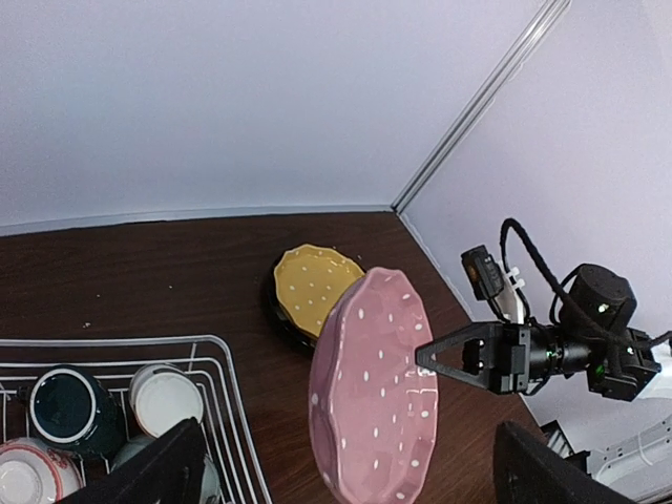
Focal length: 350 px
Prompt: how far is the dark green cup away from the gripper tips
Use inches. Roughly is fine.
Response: about 11 inches

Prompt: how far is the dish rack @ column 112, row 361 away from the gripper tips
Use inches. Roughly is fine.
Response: about 16 inches

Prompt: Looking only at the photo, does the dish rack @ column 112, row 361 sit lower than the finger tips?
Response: no

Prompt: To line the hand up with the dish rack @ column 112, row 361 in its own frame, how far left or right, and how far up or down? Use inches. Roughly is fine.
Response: 12 inches left, then 7 inches down

